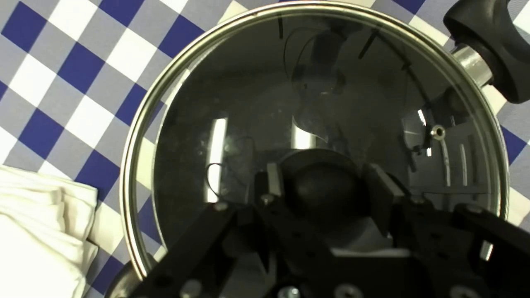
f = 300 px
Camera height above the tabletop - 32 cm
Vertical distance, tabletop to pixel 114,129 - 0 cm
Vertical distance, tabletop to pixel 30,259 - 4 cm
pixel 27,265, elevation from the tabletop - 4 cm
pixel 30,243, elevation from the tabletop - 4 cm
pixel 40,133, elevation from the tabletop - 0 cm
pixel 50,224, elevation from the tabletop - 3 cm
